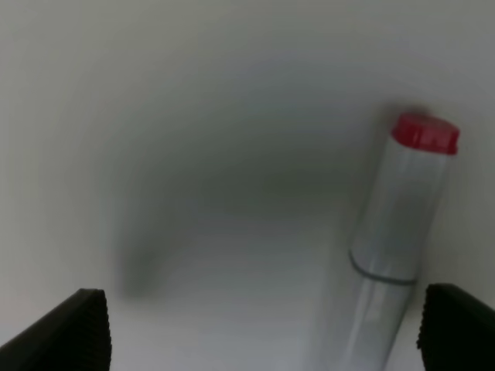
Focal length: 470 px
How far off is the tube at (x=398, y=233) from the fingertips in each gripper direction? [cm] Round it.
3 centimeters right, 3 centimeters up, 1 centimeter back.
